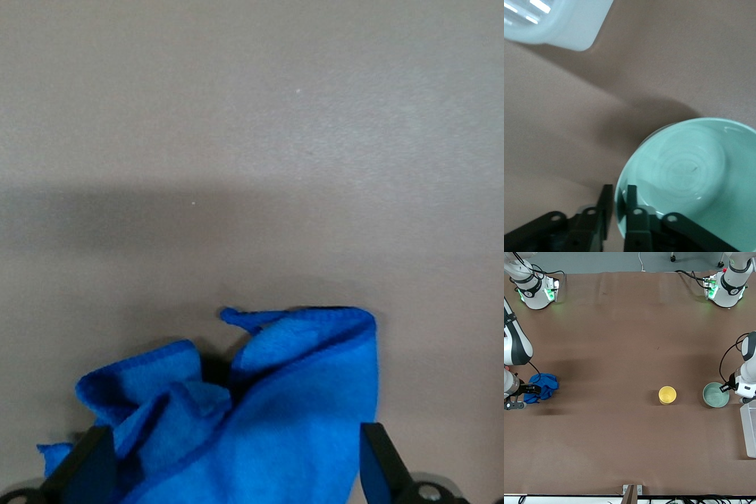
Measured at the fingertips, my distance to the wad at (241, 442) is 3.9 centimetres.
